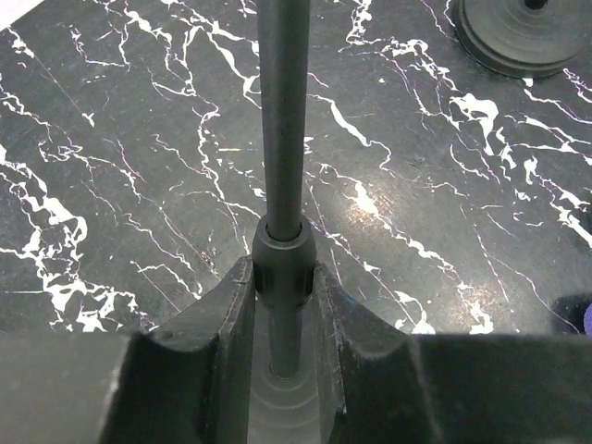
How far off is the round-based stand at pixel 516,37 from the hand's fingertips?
295 millimeters
